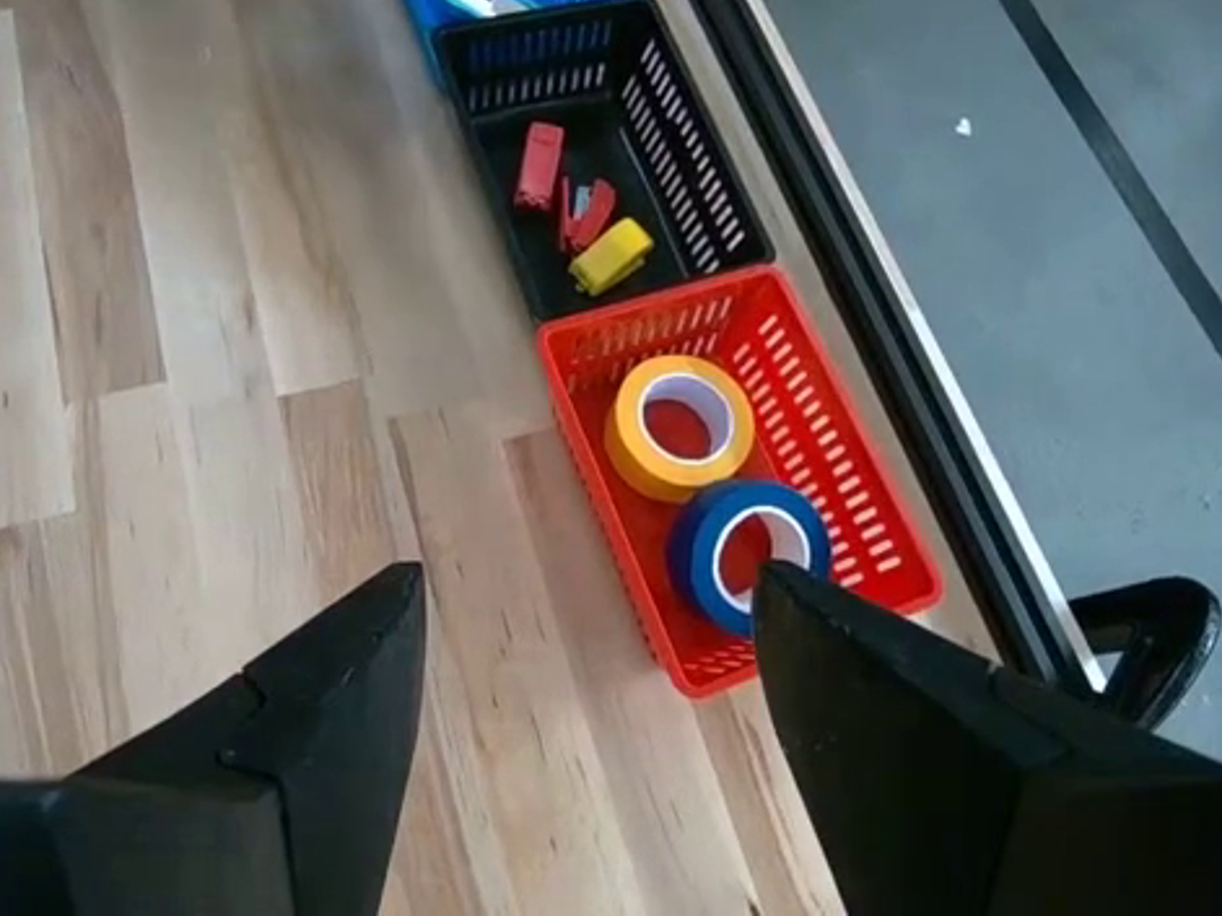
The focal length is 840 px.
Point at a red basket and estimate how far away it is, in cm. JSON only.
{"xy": [727, 320], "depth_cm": 37.7}
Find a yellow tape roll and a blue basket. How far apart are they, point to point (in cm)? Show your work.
Yellow tape roll: pixel (675, 380), depth: about 36.8 cm
Blue basket: pixel (429, 19), depth: about 38.9 cm
Difference in the image plane: about 20.3 cm
Depth difference = 38.9 - 36.8 = 2.1 cm
Total distance = sqrt(difference in the image plane^2 + depth difference^2) = sqrt(20.3^2 + 2.1^2) = 20.4 cm
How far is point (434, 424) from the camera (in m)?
0.378
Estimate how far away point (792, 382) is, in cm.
36.3
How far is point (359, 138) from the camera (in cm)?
42.8
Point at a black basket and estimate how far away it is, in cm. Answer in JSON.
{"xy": [577, 68], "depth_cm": 42.7}
